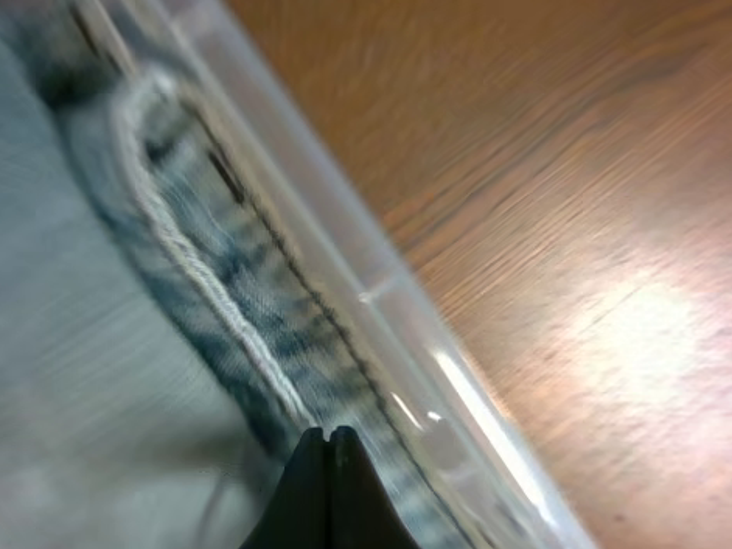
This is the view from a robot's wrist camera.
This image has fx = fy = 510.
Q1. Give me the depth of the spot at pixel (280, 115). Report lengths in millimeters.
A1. 208 mm

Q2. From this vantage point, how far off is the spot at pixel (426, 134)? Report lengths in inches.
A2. 8.6 in

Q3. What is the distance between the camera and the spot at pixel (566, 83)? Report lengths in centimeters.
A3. 22.8 cm

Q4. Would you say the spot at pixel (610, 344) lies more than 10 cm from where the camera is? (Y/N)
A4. Y

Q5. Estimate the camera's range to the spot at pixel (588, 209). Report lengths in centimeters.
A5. 23.4 cm

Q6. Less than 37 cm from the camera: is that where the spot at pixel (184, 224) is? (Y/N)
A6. Y

